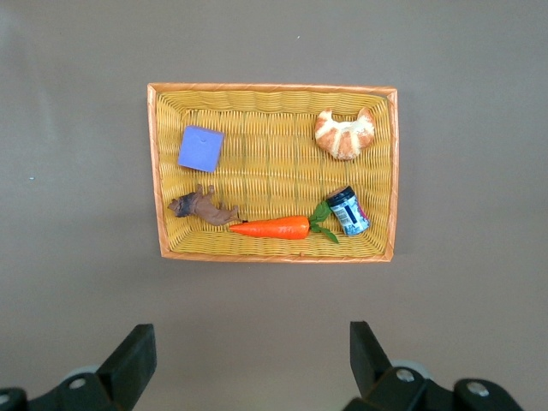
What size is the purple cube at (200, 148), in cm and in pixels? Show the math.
Physical size ≈ 6.5 cm
Edge pixels: (195, 169), (205, 129)
Size in the image = √((205 - 195)² + (169 - 129)²) = 41 px
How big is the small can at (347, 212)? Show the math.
Physical size ≈ 8.2 cm
Edge pixels: (336, 190), (358, 233)
Size in the image = √((358 - 336)² + (233 - 190)²) = 48 px
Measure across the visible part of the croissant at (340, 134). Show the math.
Physical size ≈ 9.5 cm
Edge pixels: (315, 134), (373, 134)
Size in the image = 373 - 315 = 58 px
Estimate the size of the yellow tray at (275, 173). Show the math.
Physical size ≈ 39.4 cm
Edge pixels: (153, 172), (397, 174)
Size in the image = √((397 - 153)² + (174 - 172)²) = 244 px
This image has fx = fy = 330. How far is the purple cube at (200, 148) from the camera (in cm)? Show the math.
Distance from the camera = focal length · physical size / size in the image = 330 · 6.5 / 41 = 52.3 cm
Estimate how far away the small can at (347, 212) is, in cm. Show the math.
Distance from the camera = focal length · physical size / size in the image = 330 · 8.2 / 48 = 56.4 cm
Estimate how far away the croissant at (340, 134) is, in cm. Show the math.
Distance from the camera = focal length · physical size / size in the image = 330 · 9.5 / 58 = 54.1 cm
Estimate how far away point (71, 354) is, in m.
0.642
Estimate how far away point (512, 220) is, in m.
0.609
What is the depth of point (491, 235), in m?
0.613
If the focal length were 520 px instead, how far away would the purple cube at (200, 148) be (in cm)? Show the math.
Distance from the camera = focal length · physical size / size in the image = 520 · 6.5 / 41 = 82.4 cm
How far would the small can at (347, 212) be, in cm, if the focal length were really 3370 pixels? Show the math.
Distance from the camera = focal length · physical size / size in the image = 3370 · 8.2 / 48 = 575.7 cm
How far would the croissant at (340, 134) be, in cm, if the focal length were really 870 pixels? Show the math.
Distance from the camera = focal length · physical size / size in the image = 870 · 9.5 / 58 = 142.5 cm
